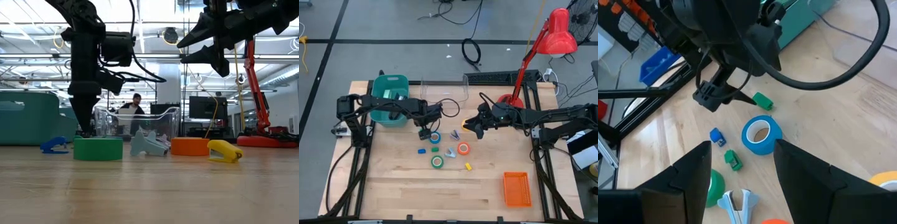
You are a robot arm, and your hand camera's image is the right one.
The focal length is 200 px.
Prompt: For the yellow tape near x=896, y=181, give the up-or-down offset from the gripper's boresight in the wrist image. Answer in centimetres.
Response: 7.5 down

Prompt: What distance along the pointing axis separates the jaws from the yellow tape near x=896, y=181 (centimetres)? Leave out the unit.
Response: 6.5

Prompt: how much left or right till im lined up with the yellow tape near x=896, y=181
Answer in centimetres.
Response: 15.9 to the right

